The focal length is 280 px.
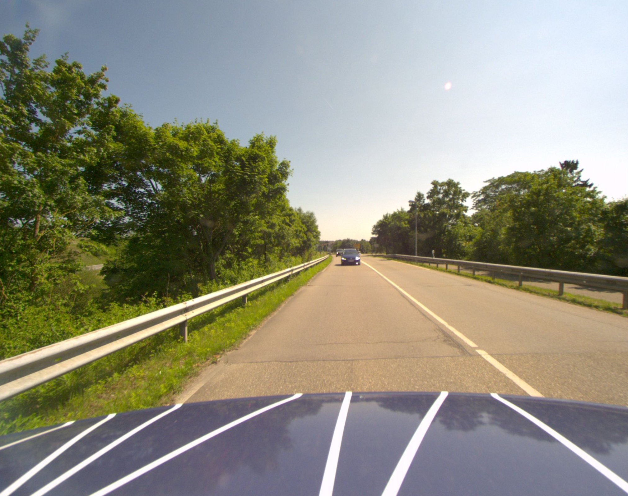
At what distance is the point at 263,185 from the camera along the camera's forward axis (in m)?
16.5

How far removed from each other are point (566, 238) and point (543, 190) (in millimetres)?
3056

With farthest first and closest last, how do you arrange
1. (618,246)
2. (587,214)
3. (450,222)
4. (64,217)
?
1. (450,222)
2. (587,214)
3. (618,246)
4. (64,217)

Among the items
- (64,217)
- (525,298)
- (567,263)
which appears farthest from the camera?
(567,263)

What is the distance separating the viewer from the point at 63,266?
9240 millimetres

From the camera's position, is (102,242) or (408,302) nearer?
(408,302)

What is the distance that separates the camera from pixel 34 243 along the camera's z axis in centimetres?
796

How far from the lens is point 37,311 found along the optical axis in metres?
7.99

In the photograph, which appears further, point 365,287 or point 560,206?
point 560,206

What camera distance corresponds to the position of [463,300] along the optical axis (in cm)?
782

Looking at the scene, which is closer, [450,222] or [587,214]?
[587,214]

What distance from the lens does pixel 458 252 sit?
32233mm

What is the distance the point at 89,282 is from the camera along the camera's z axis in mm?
26770

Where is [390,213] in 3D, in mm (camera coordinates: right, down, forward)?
(19768, -8657, 69436)

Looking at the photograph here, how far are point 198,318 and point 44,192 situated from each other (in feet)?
16.3

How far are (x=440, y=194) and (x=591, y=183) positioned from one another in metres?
41.2

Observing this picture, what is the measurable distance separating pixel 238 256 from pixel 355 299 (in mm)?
15788

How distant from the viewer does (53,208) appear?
725 cm

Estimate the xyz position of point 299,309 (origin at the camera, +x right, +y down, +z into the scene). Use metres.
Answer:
(-0.32, 1.70, 7.89)

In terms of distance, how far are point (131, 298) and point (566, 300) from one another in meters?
16.6

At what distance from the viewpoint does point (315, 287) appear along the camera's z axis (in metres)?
12.5

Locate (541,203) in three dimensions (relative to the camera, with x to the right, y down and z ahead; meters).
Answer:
(14.35, -2.78, 16.08)

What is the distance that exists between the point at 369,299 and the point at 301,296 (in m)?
2.54
